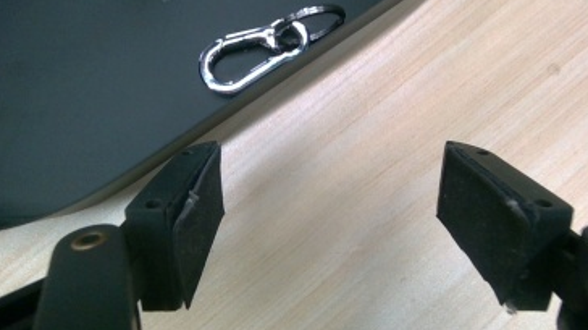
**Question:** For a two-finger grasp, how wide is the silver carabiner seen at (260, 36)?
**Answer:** About 20 millimeters

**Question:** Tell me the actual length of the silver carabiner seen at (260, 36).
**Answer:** About 48 millimeters

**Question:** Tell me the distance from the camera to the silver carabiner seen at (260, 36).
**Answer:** About 152 millimeters

